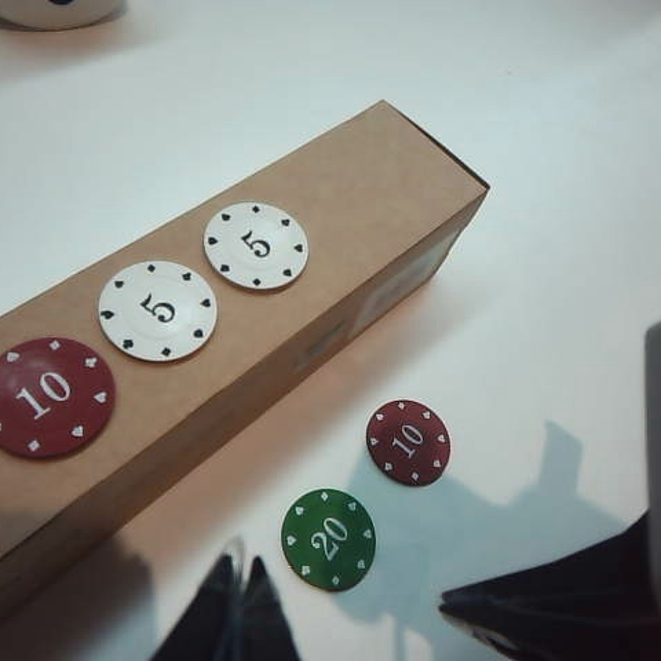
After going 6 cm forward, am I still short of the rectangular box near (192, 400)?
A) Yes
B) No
A
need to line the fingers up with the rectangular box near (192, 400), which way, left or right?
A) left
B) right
A
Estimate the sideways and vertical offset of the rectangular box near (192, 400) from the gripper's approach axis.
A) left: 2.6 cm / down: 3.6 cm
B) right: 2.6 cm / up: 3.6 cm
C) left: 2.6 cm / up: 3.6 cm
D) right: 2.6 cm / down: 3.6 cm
A
